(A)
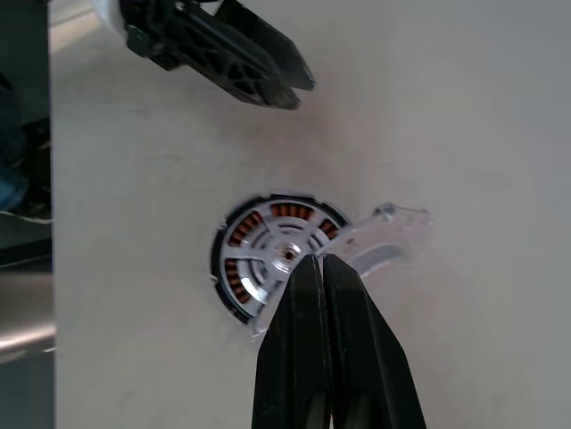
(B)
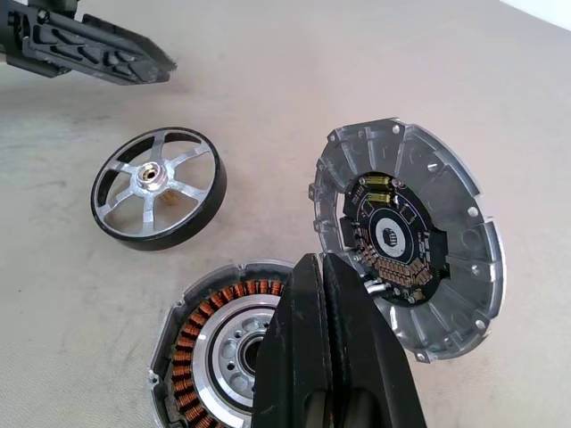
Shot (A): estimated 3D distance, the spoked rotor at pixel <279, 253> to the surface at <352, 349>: 0.151 meters
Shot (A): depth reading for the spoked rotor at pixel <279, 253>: 0.217 meters
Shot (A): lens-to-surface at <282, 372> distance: 0.063 meters
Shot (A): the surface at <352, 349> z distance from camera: 0.066 meters
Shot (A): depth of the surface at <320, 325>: 0.071 meters
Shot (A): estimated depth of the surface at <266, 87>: 0.174 meters
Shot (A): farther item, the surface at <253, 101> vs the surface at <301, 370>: The surface at <253, 101>
